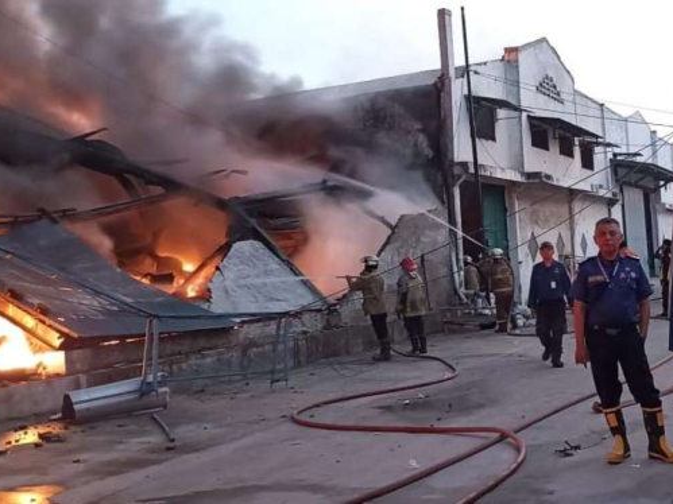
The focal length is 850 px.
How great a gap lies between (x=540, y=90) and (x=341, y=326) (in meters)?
10.6

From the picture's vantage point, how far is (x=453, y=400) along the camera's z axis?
8.05 metres

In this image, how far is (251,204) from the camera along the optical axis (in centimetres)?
1505

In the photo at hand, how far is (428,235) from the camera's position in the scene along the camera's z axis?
15.8 meters

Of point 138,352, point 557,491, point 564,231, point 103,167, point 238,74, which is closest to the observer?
point 557,491

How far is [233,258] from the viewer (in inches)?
515

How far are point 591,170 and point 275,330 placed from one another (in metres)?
15.5

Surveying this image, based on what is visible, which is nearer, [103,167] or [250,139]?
[103,167]

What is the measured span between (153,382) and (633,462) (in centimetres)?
471

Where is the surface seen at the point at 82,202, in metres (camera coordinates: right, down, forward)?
(-4.10, -0.80, 13.89)

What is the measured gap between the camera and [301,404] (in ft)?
27.5

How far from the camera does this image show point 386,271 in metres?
14.5

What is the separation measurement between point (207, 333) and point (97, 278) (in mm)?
1569

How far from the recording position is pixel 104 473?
19.0ft

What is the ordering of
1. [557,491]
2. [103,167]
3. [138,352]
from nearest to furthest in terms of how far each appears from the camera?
1. [557,491]
2. [138,352]
3. [103,167]

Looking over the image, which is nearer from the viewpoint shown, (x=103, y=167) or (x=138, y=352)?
(x=138, y=352)

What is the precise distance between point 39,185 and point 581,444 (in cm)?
1042

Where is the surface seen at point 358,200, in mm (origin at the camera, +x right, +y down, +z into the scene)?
(419, -1004, 16403)

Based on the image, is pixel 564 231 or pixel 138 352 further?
pixel 564 231

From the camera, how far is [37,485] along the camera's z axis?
218 inches

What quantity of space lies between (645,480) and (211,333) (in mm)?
6972

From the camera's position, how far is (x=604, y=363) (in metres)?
5.06

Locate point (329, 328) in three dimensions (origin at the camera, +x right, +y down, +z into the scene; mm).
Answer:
(-99, 1142, 12725)
